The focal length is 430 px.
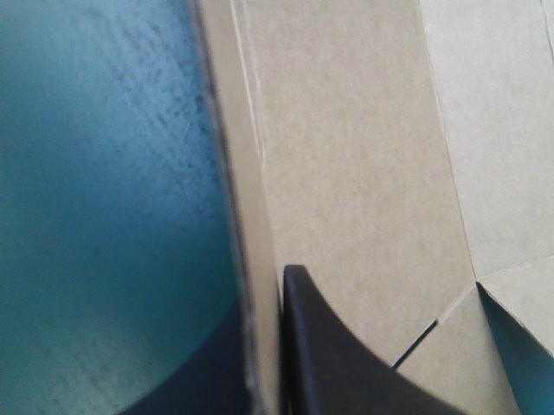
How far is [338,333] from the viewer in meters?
0.082

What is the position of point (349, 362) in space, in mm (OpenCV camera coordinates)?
(13, 29, 72)

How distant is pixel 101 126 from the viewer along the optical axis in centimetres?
26.8

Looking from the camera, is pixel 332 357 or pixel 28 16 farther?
pixel 28 16

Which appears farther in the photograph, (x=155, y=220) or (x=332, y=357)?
(x=155, y=220)

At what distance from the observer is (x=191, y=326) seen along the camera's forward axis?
0.876 ft

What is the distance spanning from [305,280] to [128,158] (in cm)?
19.6

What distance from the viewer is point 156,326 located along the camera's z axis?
0.264 meters

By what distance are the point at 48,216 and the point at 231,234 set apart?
0.110 m

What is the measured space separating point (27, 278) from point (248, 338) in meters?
0.226

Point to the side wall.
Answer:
(246, 173)

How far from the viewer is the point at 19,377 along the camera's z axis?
0.253m

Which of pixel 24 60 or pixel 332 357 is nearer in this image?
pixel 332 357

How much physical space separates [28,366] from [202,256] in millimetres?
118

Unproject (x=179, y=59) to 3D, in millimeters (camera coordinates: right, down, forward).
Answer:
(-61, -82, 278)

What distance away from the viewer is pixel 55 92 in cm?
26.6

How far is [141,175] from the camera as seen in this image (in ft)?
0.884

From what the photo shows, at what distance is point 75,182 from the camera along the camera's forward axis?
26.4cm
